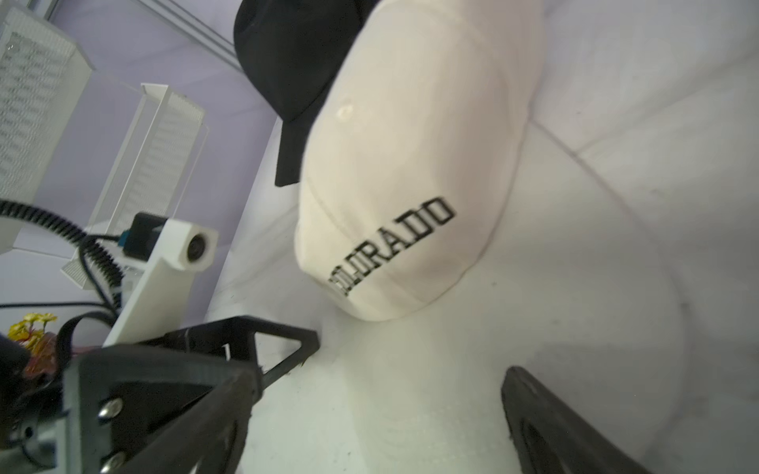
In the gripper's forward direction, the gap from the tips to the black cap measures 23.7cm.
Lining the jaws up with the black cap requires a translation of 7.9cm left and 12.9cm up.
